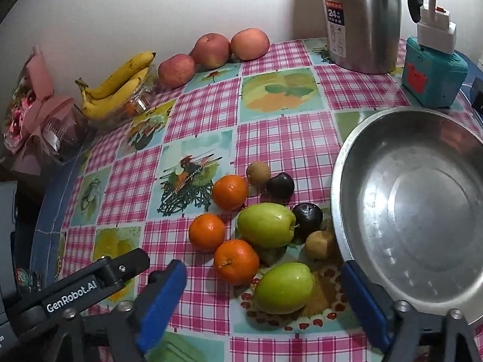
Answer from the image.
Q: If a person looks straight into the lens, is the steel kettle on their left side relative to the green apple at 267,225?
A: yes
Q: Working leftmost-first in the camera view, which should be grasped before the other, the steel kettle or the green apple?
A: the green apple
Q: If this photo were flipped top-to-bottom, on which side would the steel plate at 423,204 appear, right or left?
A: right
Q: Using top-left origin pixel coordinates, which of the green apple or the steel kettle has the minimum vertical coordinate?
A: the steel kettle
